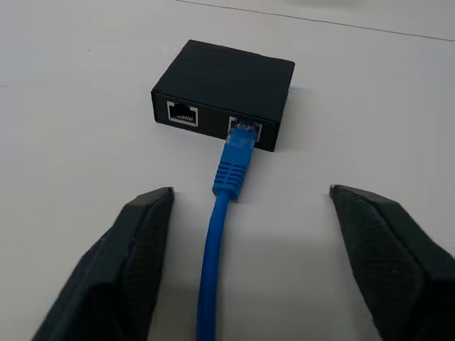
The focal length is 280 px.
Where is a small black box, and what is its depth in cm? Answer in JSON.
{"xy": [214, 87], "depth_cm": 12.3}
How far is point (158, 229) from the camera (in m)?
0.079
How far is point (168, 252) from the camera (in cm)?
9.6
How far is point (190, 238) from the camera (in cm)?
10.0
